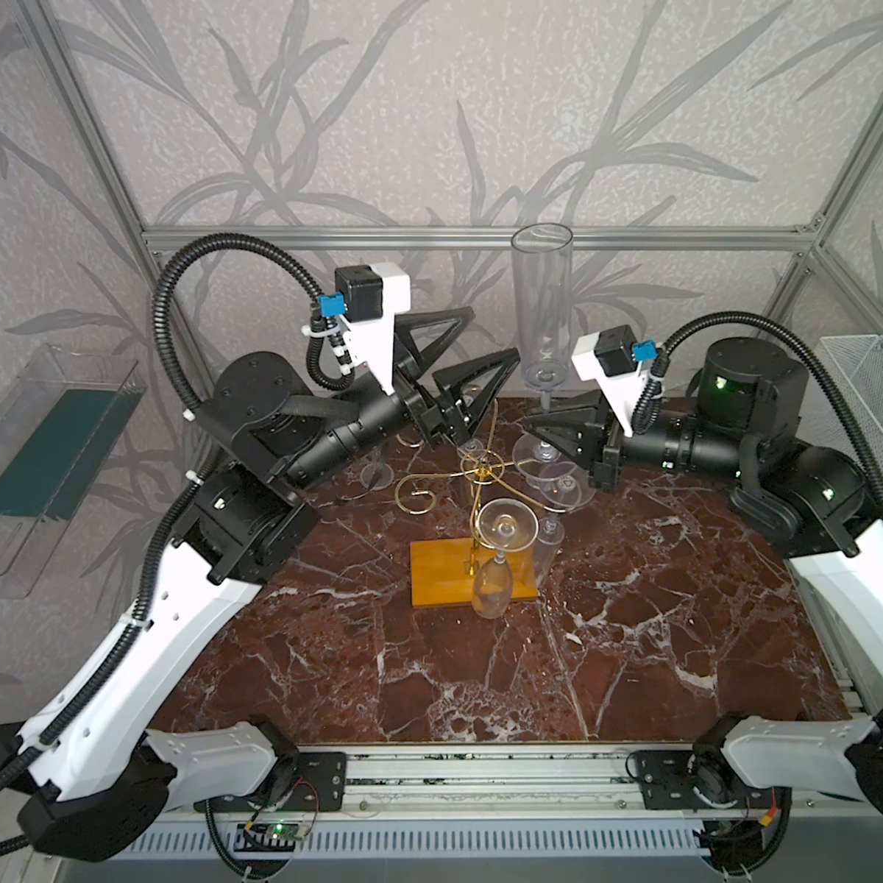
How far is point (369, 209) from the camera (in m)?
0.94
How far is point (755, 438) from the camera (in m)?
0.41
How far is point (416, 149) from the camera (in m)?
0.87
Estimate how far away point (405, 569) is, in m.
0.96
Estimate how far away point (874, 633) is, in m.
0.41
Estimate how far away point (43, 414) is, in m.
0.76
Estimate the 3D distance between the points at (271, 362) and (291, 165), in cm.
67.7
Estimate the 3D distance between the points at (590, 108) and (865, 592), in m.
0.77
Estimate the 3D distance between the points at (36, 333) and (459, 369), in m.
0.68
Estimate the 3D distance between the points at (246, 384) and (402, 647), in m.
0.64
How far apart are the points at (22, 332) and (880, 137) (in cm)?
127.4
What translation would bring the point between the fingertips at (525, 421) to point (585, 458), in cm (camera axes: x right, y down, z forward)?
5.4, 3.6, -2.9
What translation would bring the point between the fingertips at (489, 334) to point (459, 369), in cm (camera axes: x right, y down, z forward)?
-2.7, 3.8, -5.6
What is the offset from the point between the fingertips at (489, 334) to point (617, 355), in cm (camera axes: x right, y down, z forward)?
9.9, 2.4, -3.5
